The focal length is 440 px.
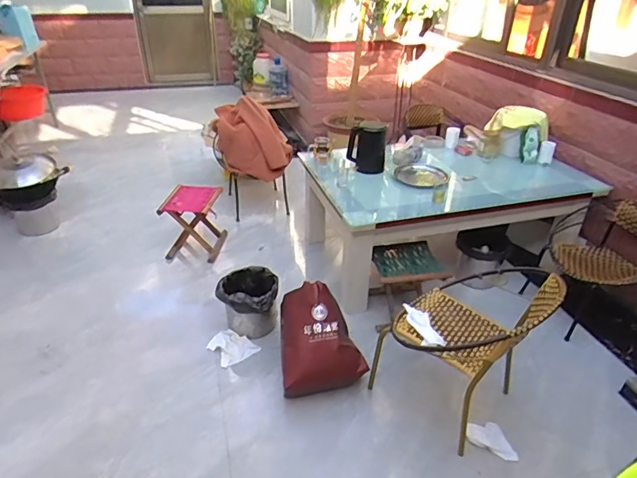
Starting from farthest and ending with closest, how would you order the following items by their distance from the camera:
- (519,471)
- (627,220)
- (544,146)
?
1. (544,146)
2. (627,220)
3. (519,471)

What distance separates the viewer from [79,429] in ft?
5.175

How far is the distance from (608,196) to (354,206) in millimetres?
1167

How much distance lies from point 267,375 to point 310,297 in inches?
14.57

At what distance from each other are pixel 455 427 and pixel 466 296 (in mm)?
717

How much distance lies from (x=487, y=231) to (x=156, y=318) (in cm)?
164.8

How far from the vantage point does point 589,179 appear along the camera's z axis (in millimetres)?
2068

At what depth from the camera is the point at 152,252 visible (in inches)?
97.96

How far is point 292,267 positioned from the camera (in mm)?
2692

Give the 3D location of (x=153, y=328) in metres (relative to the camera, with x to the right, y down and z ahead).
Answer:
(-0.763, 0.412, 2.054)

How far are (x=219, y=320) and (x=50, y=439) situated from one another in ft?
2.551

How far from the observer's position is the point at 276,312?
1.928 m

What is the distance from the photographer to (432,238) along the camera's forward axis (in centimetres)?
212.6

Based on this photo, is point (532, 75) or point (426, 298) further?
point (532, 75)

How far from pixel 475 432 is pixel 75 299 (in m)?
1.894

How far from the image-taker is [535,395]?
65.40 inches

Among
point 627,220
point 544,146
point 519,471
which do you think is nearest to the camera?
point 519,471

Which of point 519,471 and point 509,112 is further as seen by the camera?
point 509,112

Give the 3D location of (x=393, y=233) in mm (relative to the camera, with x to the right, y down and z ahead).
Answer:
(323, -22, 1916)

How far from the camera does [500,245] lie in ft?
7.279

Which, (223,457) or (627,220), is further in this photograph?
(627,220)

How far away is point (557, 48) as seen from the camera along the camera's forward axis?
2.193m

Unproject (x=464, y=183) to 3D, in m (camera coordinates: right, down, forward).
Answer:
(0.684, -0.261, 2.089)
